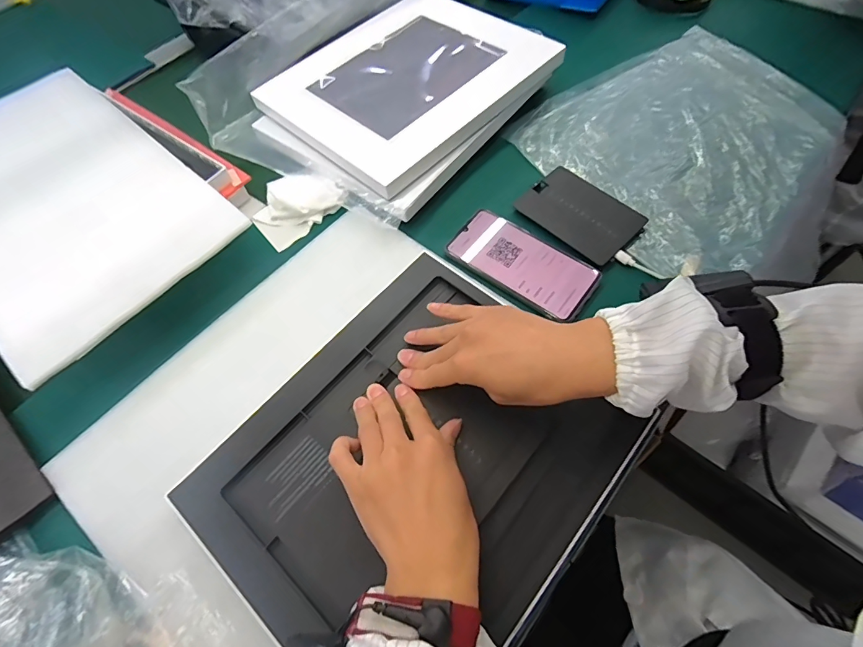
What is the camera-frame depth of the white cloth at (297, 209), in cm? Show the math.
Edges: (263, 236), (333, 181)
Physical size parallel to the image plane ~ 10.1 cm
Apparent size = sqrt((333 - 263)**2 + (236 - 181)**2) = 89 px
Focal length ~ 420 px
Depth = focal length * physical size / apparent size = 420 * 10.1 / 89 = 47.7 cm
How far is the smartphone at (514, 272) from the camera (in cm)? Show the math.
Edges: (459, 232), (586, 302)
Physical size parallel to the image plane ~ 15.0 cm
Apparent size = sqrt((586 - 459)**2 + (302 - 232)**2) = 145 px
Depth = focal length * physical size / apparent size = 420 * 15.0 / 145 = 43.4 cm
